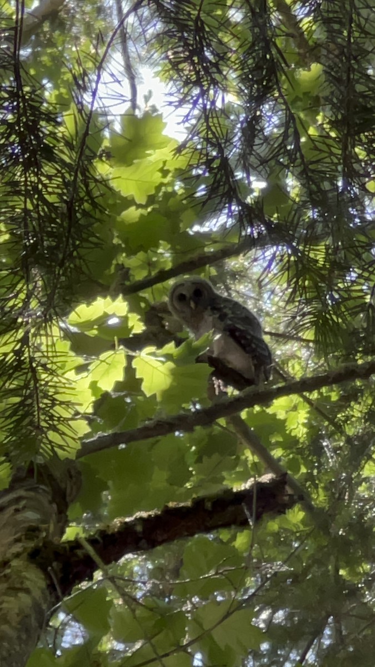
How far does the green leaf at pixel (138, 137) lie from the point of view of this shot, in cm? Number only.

238.1

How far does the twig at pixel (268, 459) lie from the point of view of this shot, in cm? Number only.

264.1

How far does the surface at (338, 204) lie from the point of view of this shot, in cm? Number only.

202.2

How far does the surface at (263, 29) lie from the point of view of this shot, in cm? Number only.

191.6

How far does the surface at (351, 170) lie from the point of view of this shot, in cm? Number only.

200.4

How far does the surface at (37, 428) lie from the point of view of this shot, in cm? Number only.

186.3

